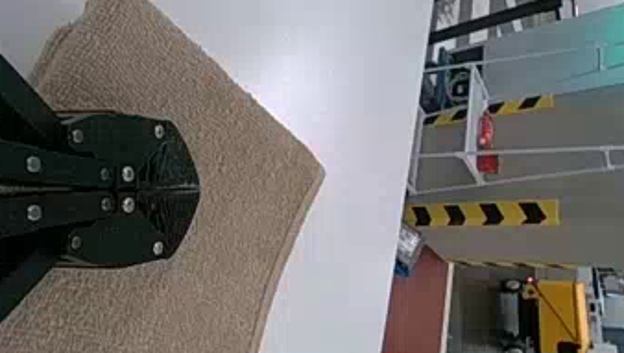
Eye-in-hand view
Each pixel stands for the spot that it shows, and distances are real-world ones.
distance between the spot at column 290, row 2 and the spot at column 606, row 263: 2536 millimeters
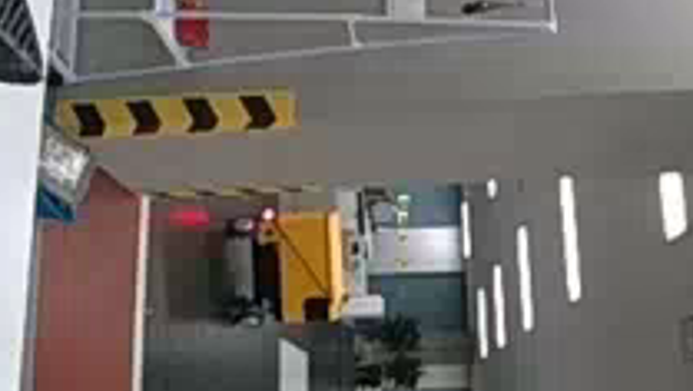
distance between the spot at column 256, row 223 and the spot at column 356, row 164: 2189 millimeters
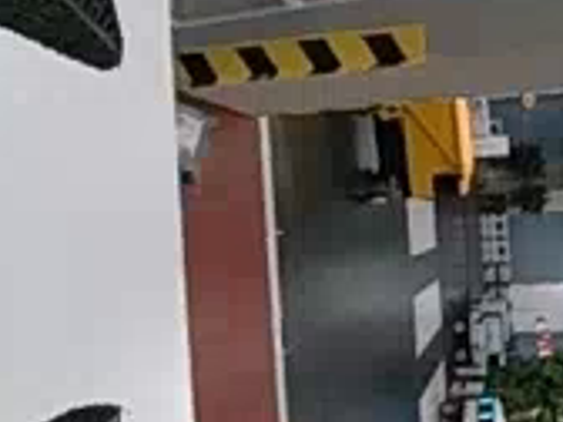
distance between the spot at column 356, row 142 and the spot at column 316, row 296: 1488 millimeters
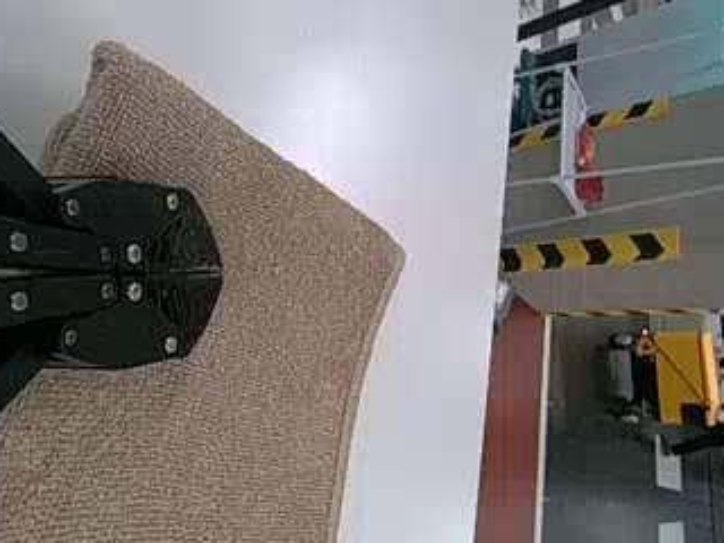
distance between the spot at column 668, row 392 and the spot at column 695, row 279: 2340 millimeters
